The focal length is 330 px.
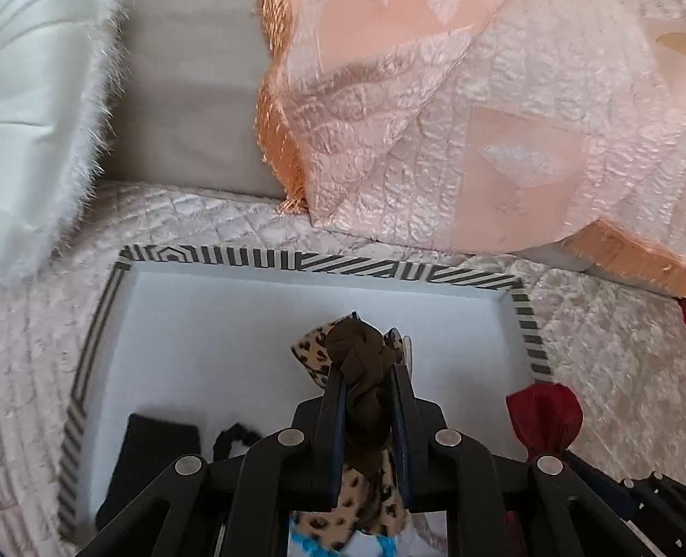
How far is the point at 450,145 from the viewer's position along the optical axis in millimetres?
253

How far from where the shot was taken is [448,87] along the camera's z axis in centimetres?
22.3

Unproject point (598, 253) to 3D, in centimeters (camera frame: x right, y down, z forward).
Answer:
(26.6, -3.0, 27.7)

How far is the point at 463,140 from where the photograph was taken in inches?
9.71

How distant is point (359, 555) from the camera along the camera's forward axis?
0.496 feet

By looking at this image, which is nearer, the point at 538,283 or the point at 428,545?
the point at 428,545

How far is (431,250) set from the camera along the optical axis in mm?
310

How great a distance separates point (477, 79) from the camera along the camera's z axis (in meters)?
0.214

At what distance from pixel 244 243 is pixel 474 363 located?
0.225 m

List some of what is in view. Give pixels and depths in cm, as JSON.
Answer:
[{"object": "striped tray", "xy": [315, 261], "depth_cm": 24.6}]

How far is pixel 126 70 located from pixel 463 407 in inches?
17.39

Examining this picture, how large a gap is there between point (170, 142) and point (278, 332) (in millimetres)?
255

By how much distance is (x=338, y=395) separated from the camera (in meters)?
0.093

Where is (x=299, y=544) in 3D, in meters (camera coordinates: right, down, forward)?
(-0.029, 0.158, 0.153)

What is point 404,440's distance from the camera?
7.3 cm

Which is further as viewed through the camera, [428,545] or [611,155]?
[611,155]

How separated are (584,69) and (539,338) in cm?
23.0

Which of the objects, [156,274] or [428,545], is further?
[156,274]
